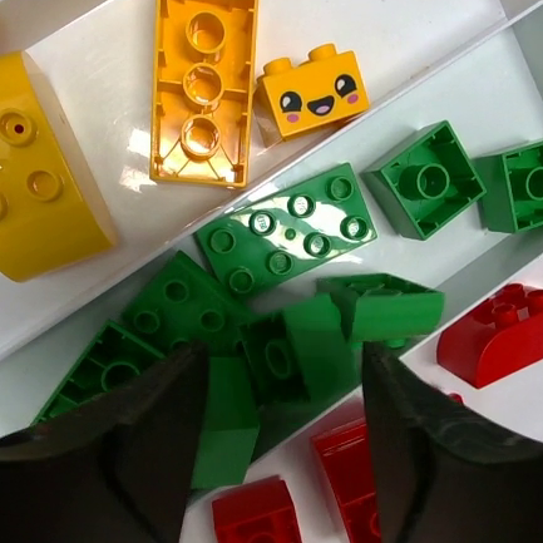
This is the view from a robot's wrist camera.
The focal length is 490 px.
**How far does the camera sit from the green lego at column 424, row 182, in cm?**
About 19 cm

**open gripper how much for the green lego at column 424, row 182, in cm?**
About 4 cm

